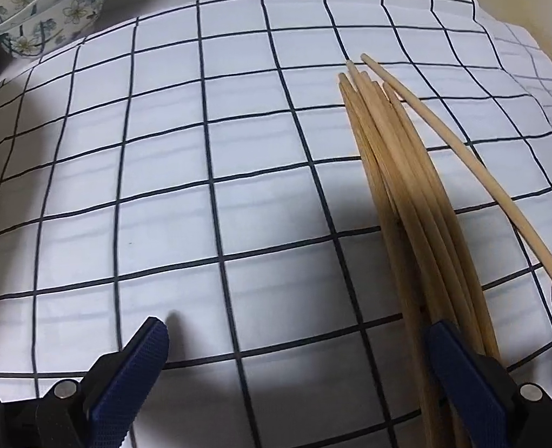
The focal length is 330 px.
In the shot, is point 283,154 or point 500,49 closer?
point 283,154

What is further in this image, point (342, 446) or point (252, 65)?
point (252, 65)

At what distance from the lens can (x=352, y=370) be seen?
0.359 ft

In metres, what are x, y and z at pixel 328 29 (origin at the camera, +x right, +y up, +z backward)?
(0.035, 0.137, -0.203)

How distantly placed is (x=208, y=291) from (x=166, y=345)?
0.089 ft

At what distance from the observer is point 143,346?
9.1cm

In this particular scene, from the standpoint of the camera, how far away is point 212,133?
164mm

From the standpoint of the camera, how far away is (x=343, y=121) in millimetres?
167

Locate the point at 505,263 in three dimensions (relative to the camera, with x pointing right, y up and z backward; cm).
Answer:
(10.6, -1.8, -12.7)

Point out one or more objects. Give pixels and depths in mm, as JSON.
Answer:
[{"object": "lone chopstick", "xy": [466, 159], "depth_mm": 153}]

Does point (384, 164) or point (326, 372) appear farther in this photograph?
point (384, 164)

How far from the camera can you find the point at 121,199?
5.77 inches

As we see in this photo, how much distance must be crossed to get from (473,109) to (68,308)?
247 millimetres

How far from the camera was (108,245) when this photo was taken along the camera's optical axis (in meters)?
0.14

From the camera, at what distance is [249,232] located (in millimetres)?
137

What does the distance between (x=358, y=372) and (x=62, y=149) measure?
0.19 metres

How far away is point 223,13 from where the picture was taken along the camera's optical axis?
199 mm

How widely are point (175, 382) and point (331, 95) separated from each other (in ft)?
0.54
